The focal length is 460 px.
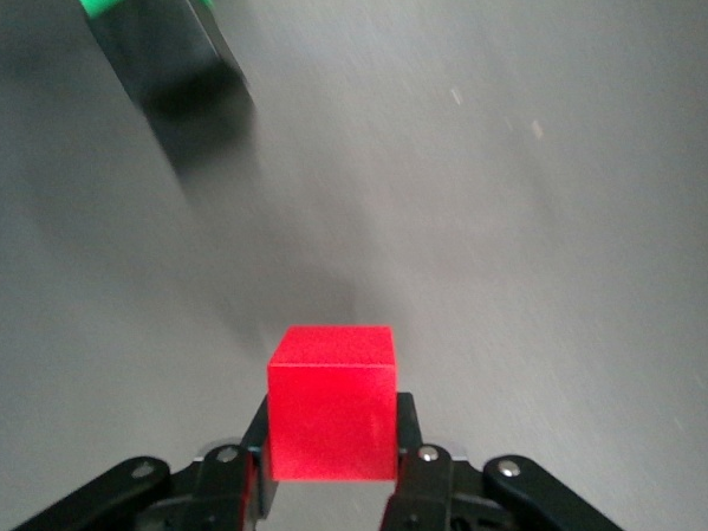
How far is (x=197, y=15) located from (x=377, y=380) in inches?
4.88

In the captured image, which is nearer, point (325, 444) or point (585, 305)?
point (325, 444)

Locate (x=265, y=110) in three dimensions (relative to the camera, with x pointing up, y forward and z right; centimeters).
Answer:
(6.7, 19.7, -3.8)

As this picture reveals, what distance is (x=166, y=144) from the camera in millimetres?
200

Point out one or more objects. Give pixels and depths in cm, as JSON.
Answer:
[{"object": "black cube", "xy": [173, 63], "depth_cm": 14.3}, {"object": "red cube", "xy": [331, 403], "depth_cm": 12.6}]

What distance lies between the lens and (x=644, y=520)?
20.1 centimetres

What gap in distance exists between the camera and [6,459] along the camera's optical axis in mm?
211

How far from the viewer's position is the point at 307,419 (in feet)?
0.41

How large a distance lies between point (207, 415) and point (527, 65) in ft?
0.68

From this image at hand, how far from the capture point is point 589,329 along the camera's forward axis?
0.20m

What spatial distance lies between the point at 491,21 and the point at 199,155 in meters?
0.14

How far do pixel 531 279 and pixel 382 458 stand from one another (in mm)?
110

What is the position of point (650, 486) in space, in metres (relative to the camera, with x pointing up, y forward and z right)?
(-0.099, 0.201, 0.132)

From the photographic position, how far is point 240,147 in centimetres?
19.9

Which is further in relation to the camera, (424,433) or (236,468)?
(424,433)

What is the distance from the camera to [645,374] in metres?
0.20

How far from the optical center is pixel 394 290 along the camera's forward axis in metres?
0.20

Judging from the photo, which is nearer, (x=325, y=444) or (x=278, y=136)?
(x=325, y=444)
